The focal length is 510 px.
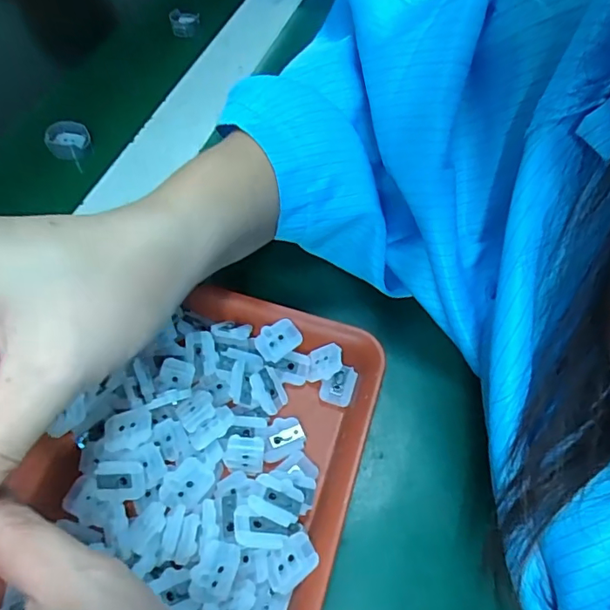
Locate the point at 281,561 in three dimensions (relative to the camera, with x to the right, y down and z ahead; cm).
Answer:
(-0.9, 10.0, 19.8)

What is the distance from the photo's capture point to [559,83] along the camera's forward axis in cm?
17.1

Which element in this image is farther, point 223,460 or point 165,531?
point 223,460

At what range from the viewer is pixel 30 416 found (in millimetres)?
145

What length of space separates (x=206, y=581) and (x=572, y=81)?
21.7cm

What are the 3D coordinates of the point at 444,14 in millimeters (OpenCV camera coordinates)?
(59, -123, 213)

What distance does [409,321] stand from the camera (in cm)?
28.1

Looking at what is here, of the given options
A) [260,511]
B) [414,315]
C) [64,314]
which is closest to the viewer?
[64,314]

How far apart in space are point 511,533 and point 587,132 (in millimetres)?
142

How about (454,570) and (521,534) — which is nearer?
(521,534)

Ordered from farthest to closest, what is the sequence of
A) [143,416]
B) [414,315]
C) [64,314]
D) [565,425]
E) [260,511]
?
[414,315]
[143,416]
[260,511]
[565,425]
[64,314]

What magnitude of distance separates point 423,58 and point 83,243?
0.517 feet

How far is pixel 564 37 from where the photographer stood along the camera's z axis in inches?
7.80

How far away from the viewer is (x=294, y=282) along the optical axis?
0.294 metres

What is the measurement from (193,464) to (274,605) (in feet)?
0.206

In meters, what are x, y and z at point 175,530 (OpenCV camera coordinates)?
(-0.051, 0.088, 0.199)

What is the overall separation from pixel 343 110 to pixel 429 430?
16.3 cm

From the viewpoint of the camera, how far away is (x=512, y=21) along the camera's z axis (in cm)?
21.2

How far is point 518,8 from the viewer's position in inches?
8.22

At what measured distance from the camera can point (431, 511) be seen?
8.99 inches

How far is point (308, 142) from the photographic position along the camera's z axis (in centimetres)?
23.1

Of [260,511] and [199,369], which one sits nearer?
[260,511]

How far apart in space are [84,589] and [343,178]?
18.6cm
